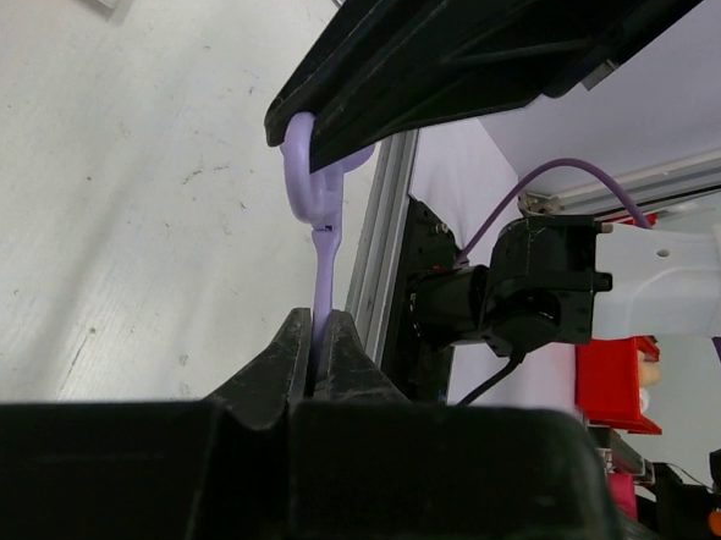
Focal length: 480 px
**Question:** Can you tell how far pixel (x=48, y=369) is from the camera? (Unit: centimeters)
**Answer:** approx. 19.6 centimeters

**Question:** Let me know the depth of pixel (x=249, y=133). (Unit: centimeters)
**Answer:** approx. 30.9 centimeters

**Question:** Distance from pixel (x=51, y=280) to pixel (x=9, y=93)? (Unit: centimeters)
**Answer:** approx. 8.5 centimeters

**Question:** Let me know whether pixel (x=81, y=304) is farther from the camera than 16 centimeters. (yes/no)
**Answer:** yes

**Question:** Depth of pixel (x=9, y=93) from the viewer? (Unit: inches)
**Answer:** approx. 8.0 inches

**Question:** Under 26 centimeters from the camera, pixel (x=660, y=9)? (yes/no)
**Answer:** yes

